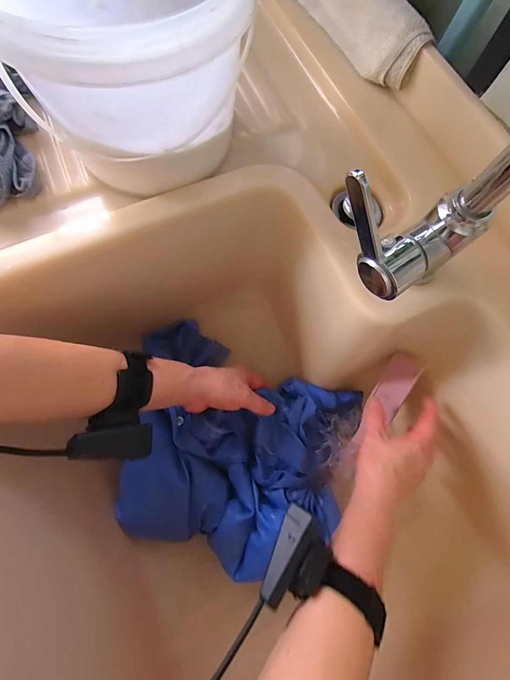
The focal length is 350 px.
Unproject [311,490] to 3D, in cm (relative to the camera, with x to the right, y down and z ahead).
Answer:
(7.7, 19.2, 50.1)

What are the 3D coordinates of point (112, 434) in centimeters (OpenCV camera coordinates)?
(-13.3, 8.4, 35.2)

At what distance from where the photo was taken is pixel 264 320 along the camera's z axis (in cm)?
56.7

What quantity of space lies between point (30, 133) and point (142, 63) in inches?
9.88

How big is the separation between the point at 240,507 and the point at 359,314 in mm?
280

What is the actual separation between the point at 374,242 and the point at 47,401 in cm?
28.5

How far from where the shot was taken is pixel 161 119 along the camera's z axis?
0.823 ft

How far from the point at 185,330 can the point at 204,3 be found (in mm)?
392

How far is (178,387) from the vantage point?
38.7 centimetres

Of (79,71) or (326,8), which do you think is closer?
(79,71)

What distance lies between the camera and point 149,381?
0.362 metres

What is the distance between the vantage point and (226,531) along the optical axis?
0.461 m

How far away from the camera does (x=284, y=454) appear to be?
0.490m

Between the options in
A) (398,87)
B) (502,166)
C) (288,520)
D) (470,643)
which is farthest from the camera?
(470,643)

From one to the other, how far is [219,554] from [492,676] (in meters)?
0.304

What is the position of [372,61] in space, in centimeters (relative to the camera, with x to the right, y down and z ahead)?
(14.3, -33.8, 37.0)

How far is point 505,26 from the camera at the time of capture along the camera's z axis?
26.3 cm

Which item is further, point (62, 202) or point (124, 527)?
point (124, 527)

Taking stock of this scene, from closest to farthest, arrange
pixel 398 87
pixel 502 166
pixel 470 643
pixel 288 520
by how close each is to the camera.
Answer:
pixel 502 166, pixel 288 520, pixel 398 87, pixel 470 643

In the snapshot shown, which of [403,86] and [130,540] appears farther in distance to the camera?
[130,540]

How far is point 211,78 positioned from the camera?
22.8cm

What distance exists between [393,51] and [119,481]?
1.980 feet

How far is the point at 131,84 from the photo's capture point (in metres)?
0.215
